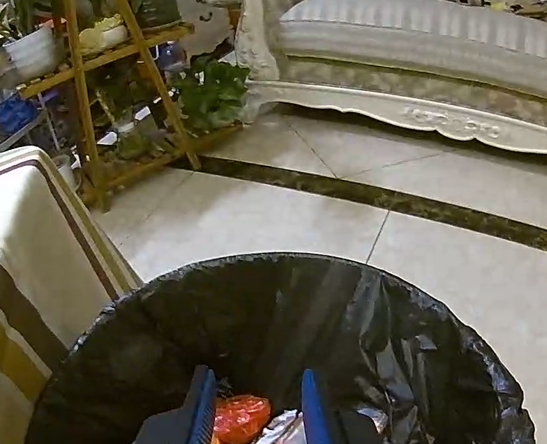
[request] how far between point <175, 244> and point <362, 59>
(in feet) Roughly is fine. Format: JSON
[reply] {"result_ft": 3}
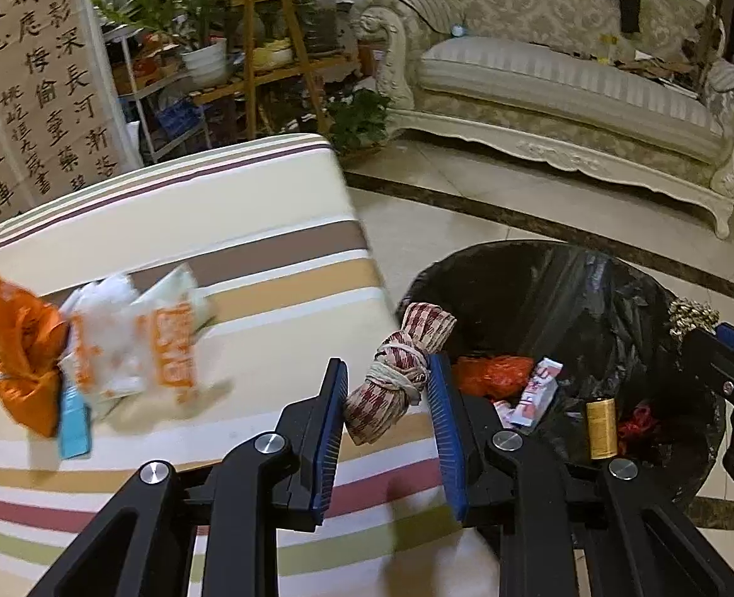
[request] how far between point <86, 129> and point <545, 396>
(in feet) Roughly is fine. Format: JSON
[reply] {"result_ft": 4}
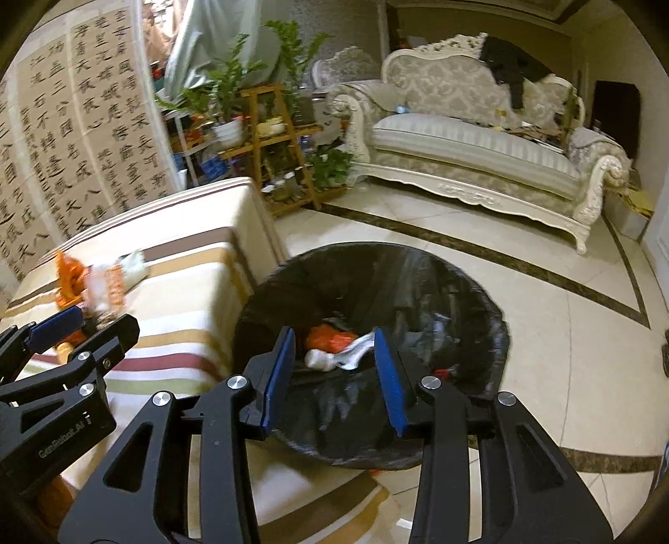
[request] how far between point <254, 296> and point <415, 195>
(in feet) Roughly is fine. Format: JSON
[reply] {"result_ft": 5}
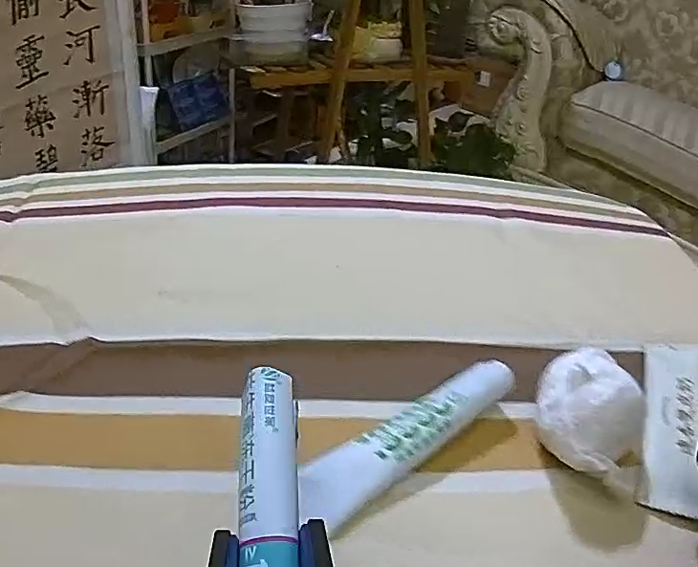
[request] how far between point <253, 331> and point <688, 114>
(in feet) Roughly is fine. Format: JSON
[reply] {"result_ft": 5}
